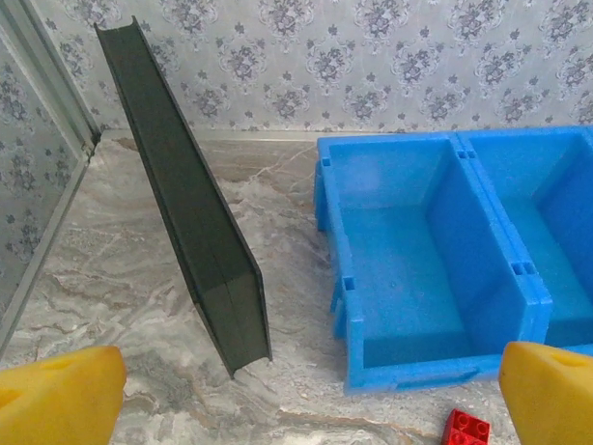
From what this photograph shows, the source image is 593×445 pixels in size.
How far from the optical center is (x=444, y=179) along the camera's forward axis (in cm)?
41.8

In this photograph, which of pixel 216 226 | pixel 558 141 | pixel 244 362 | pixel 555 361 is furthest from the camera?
pixel 558 141

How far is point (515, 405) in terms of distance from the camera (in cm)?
8.6

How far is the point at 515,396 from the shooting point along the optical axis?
0.086 m

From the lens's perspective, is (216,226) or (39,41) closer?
(216,226)

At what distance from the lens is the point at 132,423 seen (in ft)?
1.118

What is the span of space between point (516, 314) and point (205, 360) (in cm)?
28.5

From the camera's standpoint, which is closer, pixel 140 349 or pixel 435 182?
pixel 140 349

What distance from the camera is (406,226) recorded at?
467mm

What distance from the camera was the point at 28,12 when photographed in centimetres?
44.8

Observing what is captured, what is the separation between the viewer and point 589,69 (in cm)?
50.8

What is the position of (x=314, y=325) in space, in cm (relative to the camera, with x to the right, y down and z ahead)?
(1.9, 10.8, 39.5)

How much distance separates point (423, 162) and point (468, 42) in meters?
0.190

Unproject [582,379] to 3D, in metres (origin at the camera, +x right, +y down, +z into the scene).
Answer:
(0.053, 0.029, 0.068)

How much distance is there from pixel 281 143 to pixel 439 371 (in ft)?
1.223

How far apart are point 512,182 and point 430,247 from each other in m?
0.144

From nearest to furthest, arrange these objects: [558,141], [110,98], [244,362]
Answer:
[244,362] → [558,141] → [110,98]

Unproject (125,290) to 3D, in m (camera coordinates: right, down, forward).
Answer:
(-0.188, 0.074, 0.418)

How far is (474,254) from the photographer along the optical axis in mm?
363

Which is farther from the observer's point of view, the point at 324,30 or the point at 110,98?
the point at 110,98

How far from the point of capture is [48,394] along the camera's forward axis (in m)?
0.070

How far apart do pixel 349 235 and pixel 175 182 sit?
0.241m

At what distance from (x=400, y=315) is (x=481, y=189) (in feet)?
0.499
